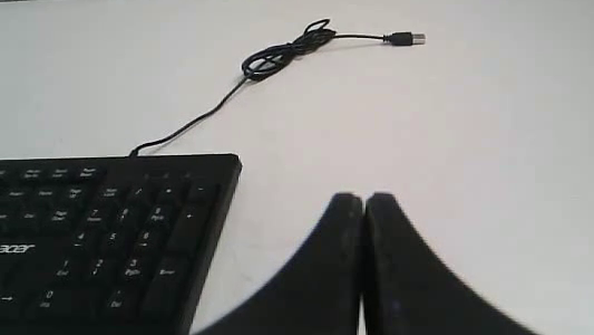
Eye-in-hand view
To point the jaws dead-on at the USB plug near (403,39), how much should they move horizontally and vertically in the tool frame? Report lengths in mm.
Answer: Right 47mm, down 44mm.
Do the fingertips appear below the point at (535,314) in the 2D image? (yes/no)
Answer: No.
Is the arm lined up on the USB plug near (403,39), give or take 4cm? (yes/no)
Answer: No.
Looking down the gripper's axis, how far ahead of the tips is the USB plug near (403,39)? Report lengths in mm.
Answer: 391mm.
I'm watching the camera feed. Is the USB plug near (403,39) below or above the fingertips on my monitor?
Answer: Above.
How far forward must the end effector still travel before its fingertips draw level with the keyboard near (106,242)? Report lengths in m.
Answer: 0.154m.
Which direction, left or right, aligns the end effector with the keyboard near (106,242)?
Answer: Left.
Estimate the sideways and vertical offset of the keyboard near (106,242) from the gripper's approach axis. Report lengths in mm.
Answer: Left 133mm, down 98mm.
